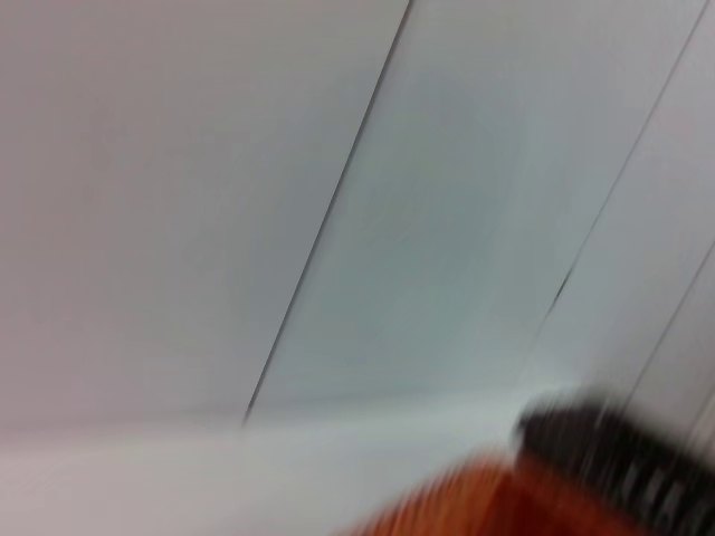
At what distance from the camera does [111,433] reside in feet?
1.553

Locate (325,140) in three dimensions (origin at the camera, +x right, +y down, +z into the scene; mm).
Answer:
(-16, -87, 453)

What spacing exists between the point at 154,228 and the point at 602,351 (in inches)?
28.64

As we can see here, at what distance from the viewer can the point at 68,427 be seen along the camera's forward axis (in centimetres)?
44.6

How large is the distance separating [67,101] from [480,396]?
600mm

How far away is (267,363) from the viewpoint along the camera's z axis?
54.5 cm

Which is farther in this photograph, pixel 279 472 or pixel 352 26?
pixel 279 472

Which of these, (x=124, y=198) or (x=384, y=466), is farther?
(x=384, y=466)

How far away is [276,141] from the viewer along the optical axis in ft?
1.406

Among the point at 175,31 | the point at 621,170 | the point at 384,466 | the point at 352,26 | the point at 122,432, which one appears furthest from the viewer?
the point at 621,170

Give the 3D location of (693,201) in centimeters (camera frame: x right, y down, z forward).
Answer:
(44.2, -9.0, 88.6)

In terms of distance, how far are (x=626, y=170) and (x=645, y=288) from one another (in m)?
0.266

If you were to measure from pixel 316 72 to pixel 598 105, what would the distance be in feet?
1.076

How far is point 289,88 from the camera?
16.02 inches

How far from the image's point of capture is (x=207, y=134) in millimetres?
396

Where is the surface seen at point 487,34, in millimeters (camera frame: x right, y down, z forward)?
(96, -166, 479)

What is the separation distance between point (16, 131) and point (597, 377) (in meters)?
0.859

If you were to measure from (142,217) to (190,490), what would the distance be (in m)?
0.199

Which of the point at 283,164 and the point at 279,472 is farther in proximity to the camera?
the point at 279,472

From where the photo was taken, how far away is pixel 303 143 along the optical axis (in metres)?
0.442

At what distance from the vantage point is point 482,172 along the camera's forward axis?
580mm

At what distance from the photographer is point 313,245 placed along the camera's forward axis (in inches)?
19.88

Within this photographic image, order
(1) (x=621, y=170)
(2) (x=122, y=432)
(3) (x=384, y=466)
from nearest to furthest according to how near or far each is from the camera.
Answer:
(2) (x=122, y=432) < (3) (x=384, y=466) < (1) (x=621, y=170)
